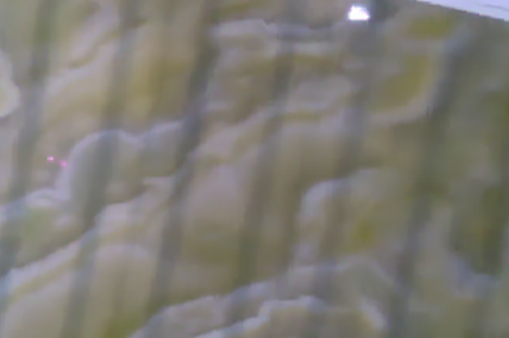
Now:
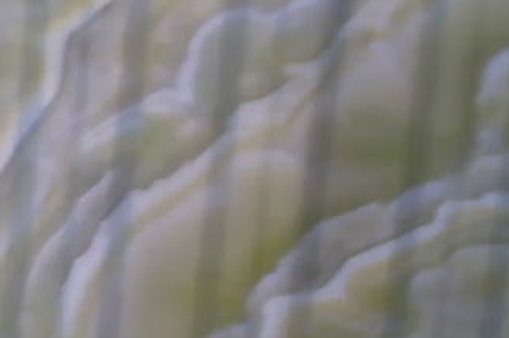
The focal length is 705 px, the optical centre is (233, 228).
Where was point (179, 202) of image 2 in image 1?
[49, 281]
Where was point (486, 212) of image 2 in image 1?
[301, 311]
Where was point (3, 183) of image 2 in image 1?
out of view
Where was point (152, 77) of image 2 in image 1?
[36, 178]
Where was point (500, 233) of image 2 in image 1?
[311, 330]
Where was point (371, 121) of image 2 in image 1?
[212, 229]
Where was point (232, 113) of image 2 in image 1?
[99, 212]
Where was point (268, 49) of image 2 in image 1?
[132, 163]
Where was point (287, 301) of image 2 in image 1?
out of view
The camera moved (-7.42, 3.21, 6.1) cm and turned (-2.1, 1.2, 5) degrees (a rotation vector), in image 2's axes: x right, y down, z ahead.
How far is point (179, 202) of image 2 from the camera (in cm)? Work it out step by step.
Same point in image 1: (49, 281)
Lens distortion: small
Corrected for the turn = (49, 281) rotated by (2.1, -1.2, -5) degrees = (38, 272)
Parallax in x = 38 − 179 = -141 px
Pixels from centre = 38 − 233 = -195 px
Depth = (focal length × move right − pixels from centre × move ahead) ÷ parallax = (705 × (-7.42) − (-195) × 6.1) ÷ (-141) = (-5231.1 − (-1189.5)) ÷ (-141) = -4041.6 ÷ (-141) = 28.7 cm
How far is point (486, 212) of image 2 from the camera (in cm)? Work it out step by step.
Same point in image 1: (301, 311)
Lens distortion: small
Corrected for the turn = (301, 311) rotated by (2.1, -1.2, -5) degrees = (292, 279)
Parallax in x = 292 − 486 = -194 px
Pixels from centre = 292 − 233 = 59 px
Depth = (focal length × move right − pixels from centre × move ahead) ÷ parallax = (705 × (-7.42) − 59 × 6.1) ÷ (-194) = (-5231.1 − 359.9) ÷ (-194) = -5591 ÷ (-194) = 28.8 cm
